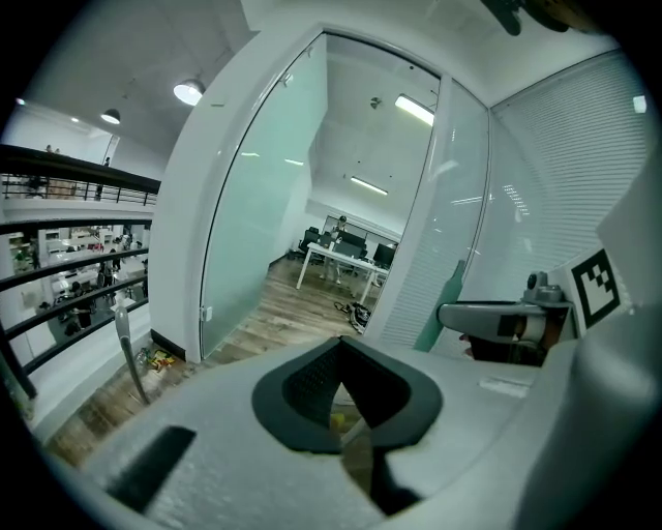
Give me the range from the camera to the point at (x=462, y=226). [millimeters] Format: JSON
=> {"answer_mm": 729}
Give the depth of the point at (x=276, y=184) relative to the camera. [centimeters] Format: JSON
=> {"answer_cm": 110.0}
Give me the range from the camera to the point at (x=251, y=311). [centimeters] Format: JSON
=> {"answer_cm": 145.1}
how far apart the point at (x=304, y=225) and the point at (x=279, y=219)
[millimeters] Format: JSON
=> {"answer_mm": 3741}
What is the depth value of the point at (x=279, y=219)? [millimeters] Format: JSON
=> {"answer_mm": 1439}
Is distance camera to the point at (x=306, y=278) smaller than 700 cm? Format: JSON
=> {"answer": true}
